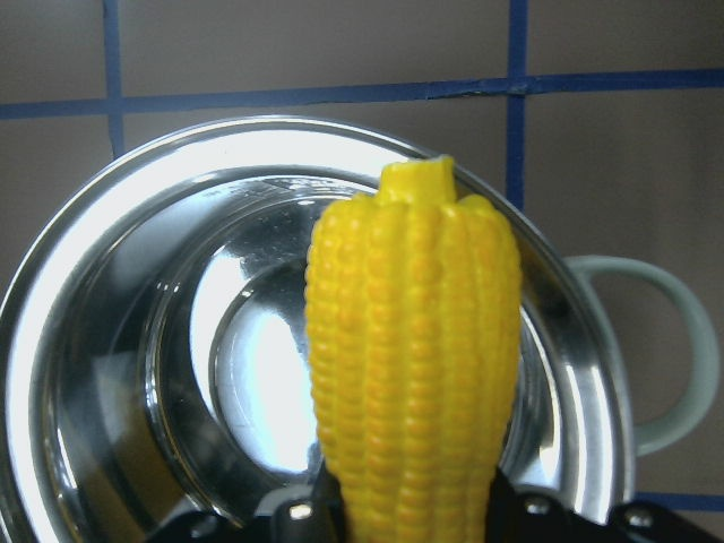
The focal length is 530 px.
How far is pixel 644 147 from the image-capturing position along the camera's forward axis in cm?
26.7

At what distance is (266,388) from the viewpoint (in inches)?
10.70

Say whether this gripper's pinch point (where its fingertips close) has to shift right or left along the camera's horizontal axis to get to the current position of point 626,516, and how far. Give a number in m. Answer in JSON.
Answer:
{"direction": "right", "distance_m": 0.041}

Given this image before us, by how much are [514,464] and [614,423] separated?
4.6 cm

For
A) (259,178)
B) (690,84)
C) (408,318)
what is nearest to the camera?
(408,318)

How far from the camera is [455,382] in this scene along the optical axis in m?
0.115

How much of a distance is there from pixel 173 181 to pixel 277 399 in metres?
0.138

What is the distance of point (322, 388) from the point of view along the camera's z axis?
0.124 meters

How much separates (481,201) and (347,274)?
3.7 cm

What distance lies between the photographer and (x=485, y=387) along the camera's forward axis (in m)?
0.118

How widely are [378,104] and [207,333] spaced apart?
0.491ft

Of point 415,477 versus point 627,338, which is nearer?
point 415,477

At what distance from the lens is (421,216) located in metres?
0.118

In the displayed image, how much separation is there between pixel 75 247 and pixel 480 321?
0.135 meters

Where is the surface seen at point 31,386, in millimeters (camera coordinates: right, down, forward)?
(-113, 39, 178)

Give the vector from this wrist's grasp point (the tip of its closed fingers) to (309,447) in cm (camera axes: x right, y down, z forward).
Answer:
(-4.0, 3.2, 11.0)

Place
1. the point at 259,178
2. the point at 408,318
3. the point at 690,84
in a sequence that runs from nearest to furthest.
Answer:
the point at 408,318
the point at 259,178
the point at 690,84

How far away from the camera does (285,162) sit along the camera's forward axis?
17.2cm

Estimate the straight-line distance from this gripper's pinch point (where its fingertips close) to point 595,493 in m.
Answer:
0.073

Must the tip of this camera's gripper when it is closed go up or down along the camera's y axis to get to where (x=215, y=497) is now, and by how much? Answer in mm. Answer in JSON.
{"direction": "down", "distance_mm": 50}

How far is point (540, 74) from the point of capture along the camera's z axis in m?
0.271

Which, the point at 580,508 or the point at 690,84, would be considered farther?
the point at 690,84

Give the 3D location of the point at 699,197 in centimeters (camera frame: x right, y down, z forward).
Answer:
(17.1, -3.9, 26.6)

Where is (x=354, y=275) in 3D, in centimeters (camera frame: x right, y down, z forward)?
(-0.2, 0.0, 11.8)

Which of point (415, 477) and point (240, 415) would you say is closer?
point (415, 477)

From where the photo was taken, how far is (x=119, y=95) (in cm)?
30.2

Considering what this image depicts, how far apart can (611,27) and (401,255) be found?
224 millimetres
